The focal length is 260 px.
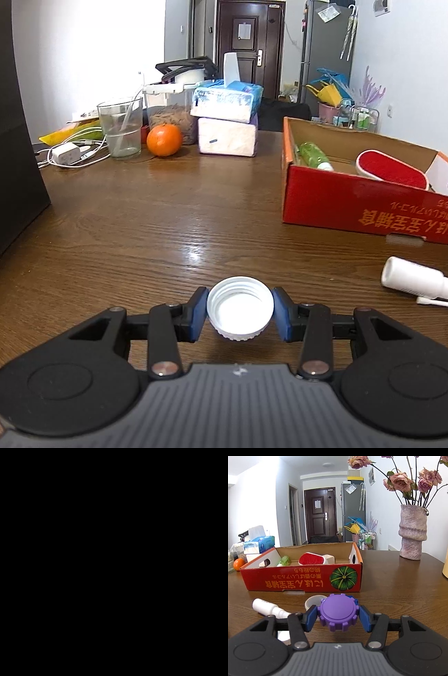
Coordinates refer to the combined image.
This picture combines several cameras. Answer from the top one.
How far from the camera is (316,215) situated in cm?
26.4

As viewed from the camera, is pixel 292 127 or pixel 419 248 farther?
pixel 292 127

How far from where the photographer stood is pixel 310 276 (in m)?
0.217

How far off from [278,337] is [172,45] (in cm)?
302.1

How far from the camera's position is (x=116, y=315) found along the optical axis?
0.088m

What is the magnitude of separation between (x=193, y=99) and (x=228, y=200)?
0.201 meters

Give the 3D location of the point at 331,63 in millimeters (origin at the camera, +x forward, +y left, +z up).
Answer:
(2319, -1175, 1826)

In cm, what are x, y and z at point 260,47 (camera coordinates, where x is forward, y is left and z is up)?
(368.4, -57.4, 306.6)

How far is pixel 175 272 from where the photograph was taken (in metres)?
0.222

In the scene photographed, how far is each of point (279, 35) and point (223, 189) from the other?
14.992 feet

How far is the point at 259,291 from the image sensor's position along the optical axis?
0.143 metres

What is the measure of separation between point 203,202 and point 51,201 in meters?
0.236

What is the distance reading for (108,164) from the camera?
0.426 m

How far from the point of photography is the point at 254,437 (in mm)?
36

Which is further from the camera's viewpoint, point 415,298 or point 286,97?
point 286,97

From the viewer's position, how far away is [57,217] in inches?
11.62

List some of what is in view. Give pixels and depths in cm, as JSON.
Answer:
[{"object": "upturned white cap", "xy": [240, 313], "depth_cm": 13.6}]

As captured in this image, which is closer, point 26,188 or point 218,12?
point 26,188
